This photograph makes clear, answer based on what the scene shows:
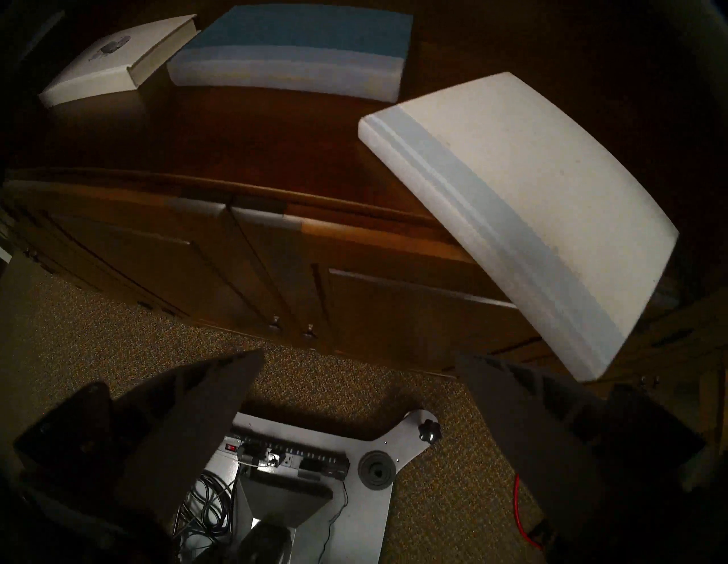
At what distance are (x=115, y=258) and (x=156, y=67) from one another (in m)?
0.29

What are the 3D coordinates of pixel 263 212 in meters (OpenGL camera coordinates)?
(-0.073, 0.051, -0.207)

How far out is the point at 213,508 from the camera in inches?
24.13

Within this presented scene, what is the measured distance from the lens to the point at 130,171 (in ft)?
0.68

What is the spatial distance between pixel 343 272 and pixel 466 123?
0.549 feet

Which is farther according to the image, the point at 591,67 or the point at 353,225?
the point at 591,67

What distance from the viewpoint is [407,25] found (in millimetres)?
267

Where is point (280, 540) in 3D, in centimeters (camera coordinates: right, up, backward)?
(-16.4, -54.6, -48.4)

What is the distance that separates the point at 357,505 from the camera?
650 millimetres

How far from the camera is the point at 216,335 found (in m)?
0.89

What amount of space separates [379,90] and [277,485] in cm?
81.5

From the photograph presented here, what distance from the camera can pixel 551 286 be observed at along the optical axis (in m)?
0.16

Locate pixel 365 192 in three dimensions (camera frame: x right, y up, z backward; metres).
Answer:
(0.005, 0.066, -0.204)

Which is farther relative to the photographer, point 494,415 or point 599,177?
point 599,177

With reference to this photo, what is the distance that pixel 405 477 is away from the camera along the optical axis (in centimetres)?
76.2

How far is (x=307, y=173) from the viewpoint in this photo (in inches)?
8.25

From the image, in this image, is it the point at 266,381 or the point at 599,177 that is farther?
the point at 266,381

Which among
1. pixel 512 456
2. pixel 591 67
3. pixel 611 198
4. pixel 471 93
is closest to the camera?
pixel 512 456

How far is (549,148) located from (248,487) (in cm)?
84.1

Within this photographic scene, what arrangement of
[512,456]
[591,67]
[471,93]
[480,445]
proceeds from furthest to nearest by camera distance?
[480,445]
[591,67]
[471,93]
[512,456]

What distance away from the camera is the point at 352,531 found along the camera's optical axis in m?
0.62

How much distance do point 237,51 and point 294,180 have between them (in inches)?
6.59

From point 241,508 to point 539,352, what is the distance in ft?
2.38
